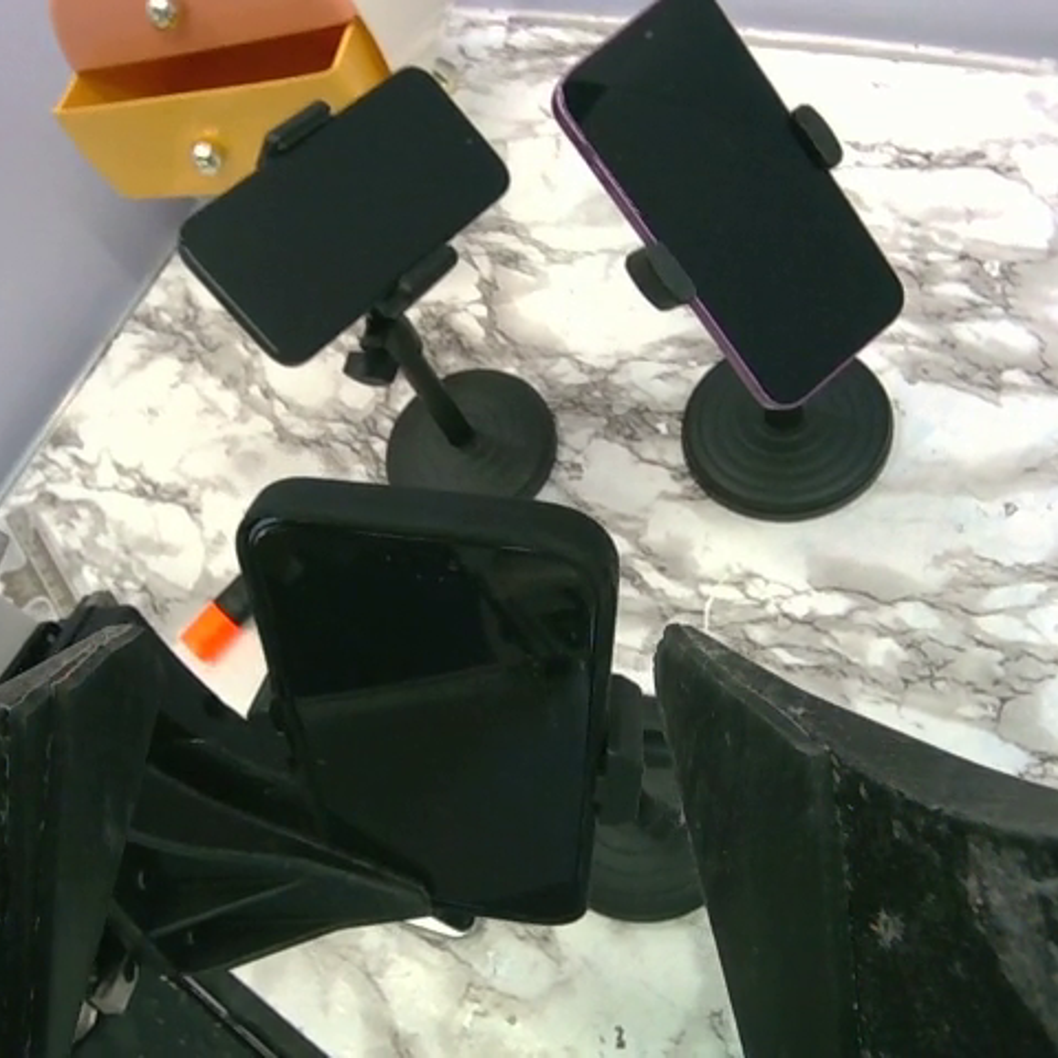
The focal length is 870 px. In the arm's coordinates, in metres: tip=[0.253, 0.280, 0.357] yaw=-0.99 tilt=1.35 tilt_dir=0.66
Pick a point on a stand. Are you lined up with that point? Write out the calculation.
Stand: pixel (792, 463)
Where the gripper would land if lowered straight down: (480, 716)
Gap right in the picture ≈ 0.105 m
Gap up in the picture ≈ 0.194 m
Picture right, in the arm's axes = (cos(yaw), sin(yaw)) = (cos(-0.99), sin(-0.99)) = (0.549, -0.836)
Picture up, in the arm's axes = (-sin(yaw), cos(yaw)) = (0.836, 0.549)
Move = gap right · picture right + gap up · picture up = 0.105 · (0.549, -0.836) + 0.194 · (0.836, 0.549) = (0.220, 0.019) m
New position = tip + move = (0.253, 0.280) + (0.220, 0.019) = (0.473, 0.299) m
Distance to move = √(0.220² + 0.019²) = 0.221 m
Lined up (within 0.02 m)? 0.221 ≥ 0.02, so no
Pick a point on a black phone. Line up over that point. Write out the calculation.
Black phone: pixel (311, 241)
Where the gripper would land if lowered straight down: (480, 716)
Gap right in the picture ≈ -0.078 m
Gap up in the picture ≈ 0.214 m
Picture right, in the arm's axes = (cos(yaw), sin(yaw)) = (cos(-0.99), sin(-0.99)) = (0.549, -0.836)
Picture up, in the arm's axes = (-sin(yaw), cos(yaw)) = (0.836, 0.549)
Move = gap right · picture right + gap up · picture up = -0.078 · (0.549, -0.836) + 0.214 · (0.836, 0.549) = (0.136, 0.183) m
New position = tip + move = (0.253, 0.280) + (0.136, 0.183) = (0.389, 0.463) m
Distance to move = √(0.136² + 0.183²) = 0.228 m
Lined up before moving (within 0.02 m)? 0.228 ≥ 0.02, so no
